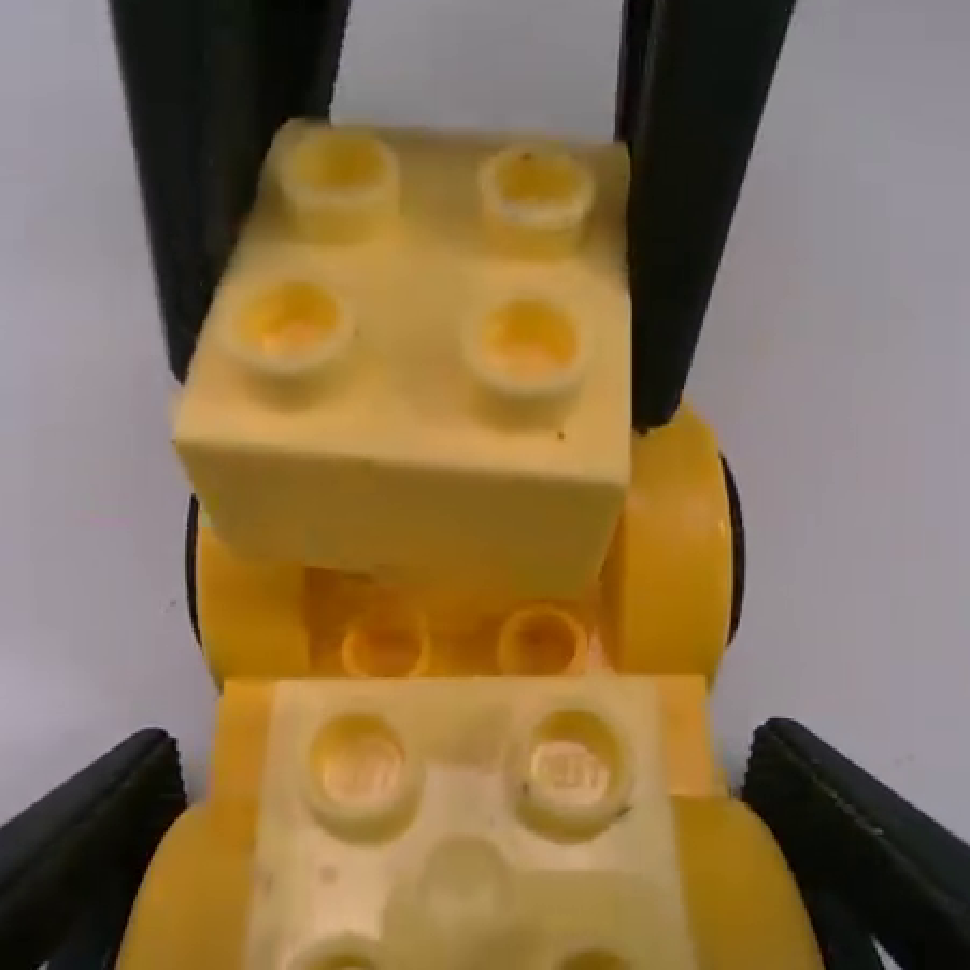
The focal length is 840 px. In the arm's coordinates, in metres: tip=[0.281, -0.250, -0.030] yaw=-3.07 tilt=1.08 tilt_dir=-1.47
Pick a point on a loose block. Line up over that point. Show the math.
Loose block: pixel (409, 414)
Going straight down, the gripper lands at: (465, 771)
Gap right in the image: about -0.001 m
Gap up in the image: about 0.012 m
Image right, in the arm's axes = (cos(yaw), sin(yaw)) = (cos(-3.07), sin(-3.07)) = (-0.997, -0.072)
Image up, in the arm's axes = (-sin(yaw), cos(yaw)) = (0.072, -0.997)
Move = gap right * image right + gap up * image up = -0.001 * (-0.997, -0.072) + 0.012 * (0.072, -0.997) = (0.002, -0.012) m
Target = tip + move = (0.281, -0.250) + (0.002, -0.012) = (0.283, -0.262) m
Distance to move = sqrt(0.002^2 + (-0.012)^2) = 0.012 m
Lined up before the move (within 0.02 m)? 0.012 < 0.02, so yes
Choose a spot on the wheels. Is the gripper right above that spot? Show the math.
Wheels: pixel (682, 553)
Going straight down, the gripper lands at: (465, 771)
Gap right in the image: about 0.022 m
Gap up in the image: about 0.012 m
Image right, in the arm's axes = (cos(yaw), sin(yaw)) = (cos(-3.07), sin(-3.07)) = (-0.997, -0.072)
Image up, in the arm's axes = (-sin(yaw), cos(yaw)) = (0.072, -0.997)
Move = gap right * image right + gap up * image up = 0.022 * (-0.997, -0.072) + 0.012 * (0.072, -0.997) = (-0.021, -0.014) m
Target = tip + move = (0.281, -0.250) + (-0.021, -0.014) = (0.260, -0.264) m
Distance to move = sqrt((-0.021)^2 + (-0.014)^2) = 0.025 m
Lined up (within 0.02 m)? 0.025 >= 0.02, so no
